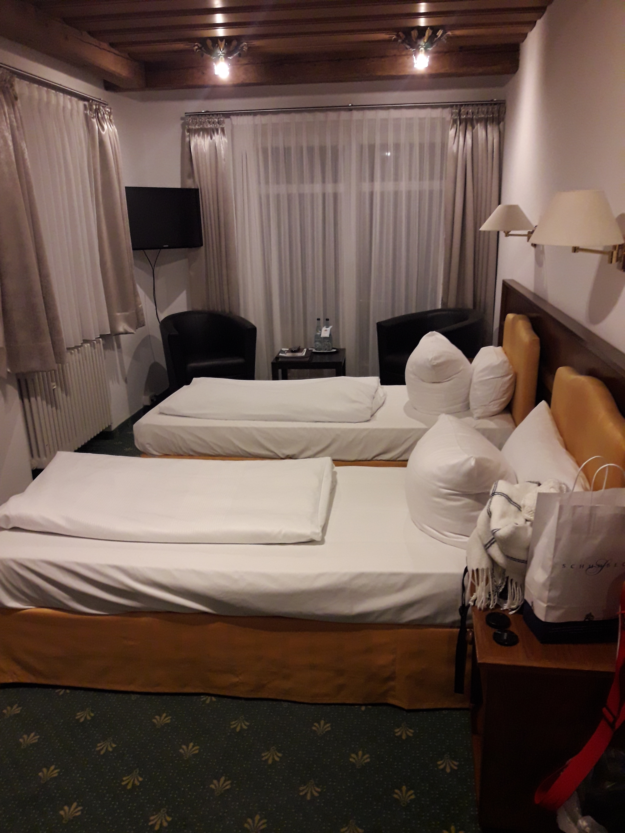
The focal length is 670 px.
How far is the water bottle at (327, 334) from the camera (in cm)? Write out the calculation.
Edges: (326, 317), (326, 351)
Real size: about 27.5 cm
Size in pixels = 351 - 317 = 34 px
Depth = focal length * real size / size in pixels = 670 * 27.5 / 34 = 541.9 cm
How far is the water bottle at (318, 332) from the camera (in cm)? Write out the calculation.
Edges: (318, 317), (318, 351)
Real size: about 28.1 cm
Size in pixels = 351 - 317 = 34 px
Depth = focal length * real size / size in pixels = 670 * 28.1 / 34 = 553.7 cm
